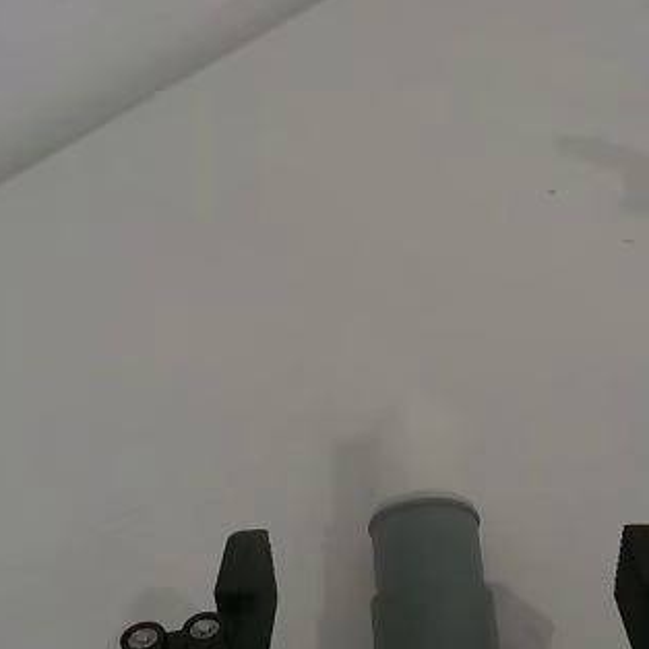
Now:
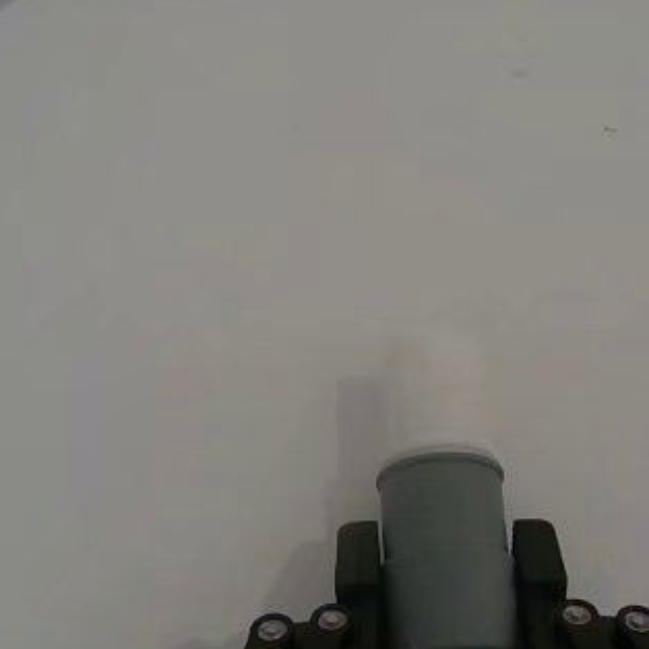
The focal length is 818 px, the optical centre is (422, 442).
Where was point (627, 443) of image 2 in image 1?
[635, 510]
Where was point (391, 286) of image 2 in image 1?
[431, 369]
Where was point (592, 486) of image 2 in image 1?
[603, 546]
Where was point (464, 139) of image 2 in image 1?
[498, 249]
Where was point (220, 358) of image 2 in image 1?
[277, 424]
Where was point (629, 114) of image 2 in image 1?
[643, 233]
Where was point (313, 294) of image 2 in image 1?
[361, 373]
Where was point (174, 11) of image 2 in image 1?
[253, 136]
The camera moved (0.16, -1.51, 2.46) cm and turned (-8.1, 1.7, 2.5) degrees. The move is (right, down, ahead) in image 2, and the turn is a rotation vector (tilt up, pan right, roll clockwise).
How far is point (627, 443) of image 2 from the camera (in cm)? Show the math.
In image 1: (635, 510)
Lens distortion: small
With the camera's turn undone = (635, 510) rotated by (8.1, -1.7, -2.5) degrees = (609, 385)
Shift in y = 385 - 443 = -58 px
Pixels from centre = 385 - 442 = -57 px
Depth = (focal length * move down - pixels from centre * move ahead) / shift = (818 * (-1.51) - (-57) * 2.46) / (-58) = (-1235.18 - (-140.22)) / (-58) = -1094.96 / (-58) = 18.9 cm
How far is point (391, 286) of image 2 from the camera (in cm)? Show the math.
In image 1: (431, 369)
Lens distortion: small
With the camera's turn undone = (431, 369) rotated by (8.1, -1.7, -2.5) degrees = (401, 250)
Shift in y = 250 - 286 = -36 px
Pixels from centre = 250 - 442 = -192 px
Depth = (focal length * move down - pixels from centre * move ahead) / shift = (818 * (-1.51) - (-192) * 2.46) / (-36) = (-1235.18 - (-472.32)) / (-36) = -762.86 / (-36) = 21.2 cm
